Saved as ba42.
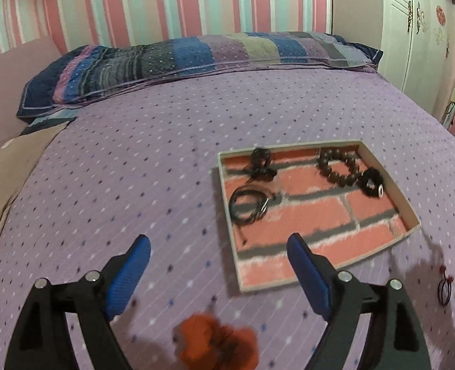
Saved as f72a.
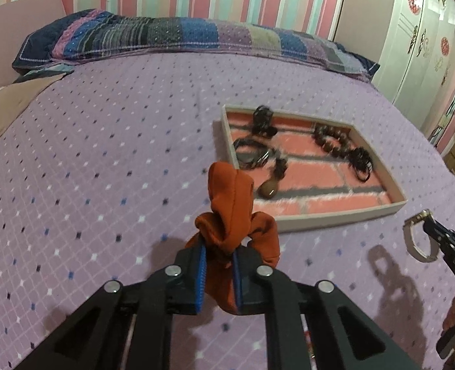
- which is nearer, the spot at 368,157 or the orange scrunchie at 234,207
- The orange scrunchie at 234,207.
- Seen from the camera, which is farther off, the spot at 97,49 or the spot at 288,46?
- The spot at 288,46.
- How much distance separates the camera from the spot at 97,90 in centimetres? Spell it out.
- Forty-three centimetres.
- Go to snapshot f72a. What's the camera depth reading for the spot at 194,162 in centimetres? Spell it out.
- Thirty centimetres.
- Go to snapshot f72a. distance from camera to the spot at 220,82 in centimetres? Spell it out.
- Fifty-two centimetres.
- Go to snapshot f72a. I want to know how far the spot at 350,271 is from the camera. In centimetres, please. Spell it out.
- Twenty-one centimetres.
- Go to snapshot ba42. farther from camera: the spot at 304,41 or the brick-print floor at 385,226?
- The spot at 304,41.
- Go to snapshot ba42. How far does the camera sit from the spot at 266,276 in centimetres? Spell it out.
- Twenty-four centimetres.
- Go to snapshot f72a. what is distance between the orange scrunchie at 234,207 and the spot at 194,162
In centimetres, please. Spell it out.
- Twenty-one centimetres.
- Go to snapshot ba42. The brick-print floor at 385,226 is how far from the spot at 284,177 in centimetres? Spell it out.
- Twenty-two centimetres.
